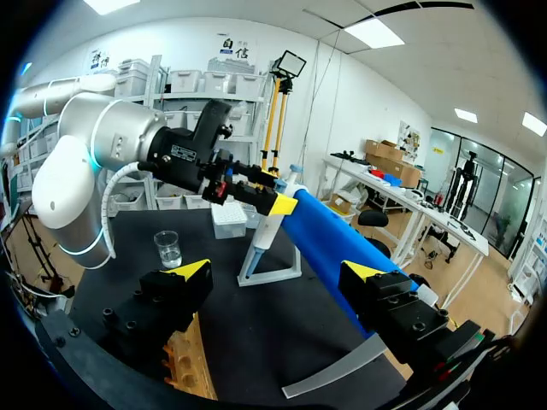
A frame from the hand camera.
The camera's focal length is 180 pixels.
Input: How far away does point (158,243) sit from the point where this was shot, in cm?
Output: 37.0 cm
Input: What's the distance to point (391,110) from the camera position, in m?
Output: 2.871 m
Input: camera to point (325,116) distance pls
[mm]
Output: 2493 mm
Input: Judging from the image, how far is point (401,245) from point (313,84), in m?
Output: 2.365 m
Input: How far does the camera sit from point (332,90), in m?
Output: 2.348 m
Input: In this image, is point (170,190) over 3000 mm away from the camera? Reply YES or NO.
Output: NO
